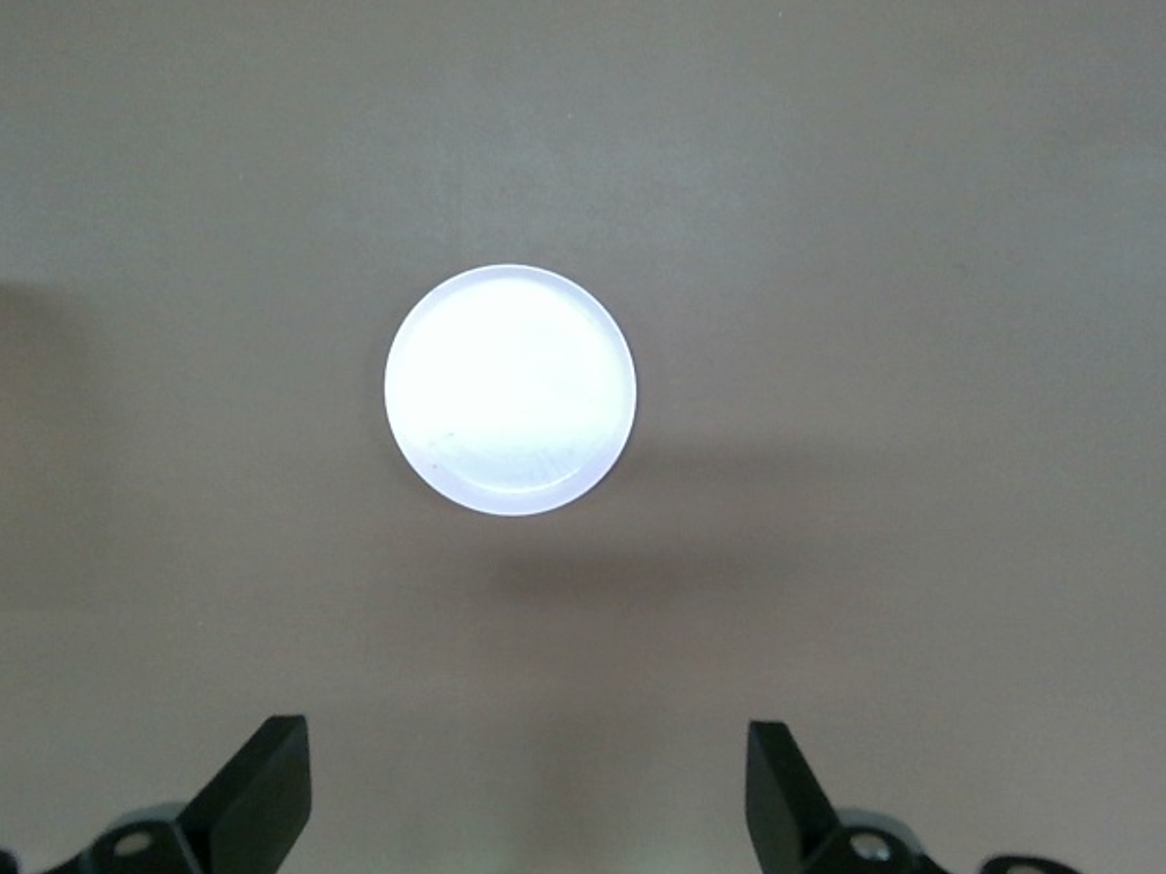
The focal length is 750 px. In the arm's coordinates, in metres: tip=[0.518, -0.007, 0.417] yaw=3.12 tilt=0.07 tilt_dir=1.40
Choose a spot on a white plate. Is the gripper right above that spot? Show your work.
White plate: at (509, 366)
Where the gripper would land: (570, 448)
Gap right in the image: about -0.043 m
Gap up in the image: about 0.062 m
Image right, in the arm's axes = (cos(yaw), sin(yaw)) = (cos(3.12), sin(3.12)) = (-1.000, 0.022)
Image up, in the arm's axes = (-sin(yaw), cos(yaw)) = (-0.022, -1.000)
Move = gap right * image right + gap up * image up = -0.043 * (-1.000, 0.022) + 0.062 * (-0.022, -1.000) = (0.042, -0.063) m
New position = tip + move = (0.518, -0.007) + (0.042, -0.063) = (0.560, -0.070) m
Distance to move = sqrt(0.042^2 + (-0.063)^2) = 0.076 m
Lined up (within 0.02 m)? 0.076 >= 0.02, so no
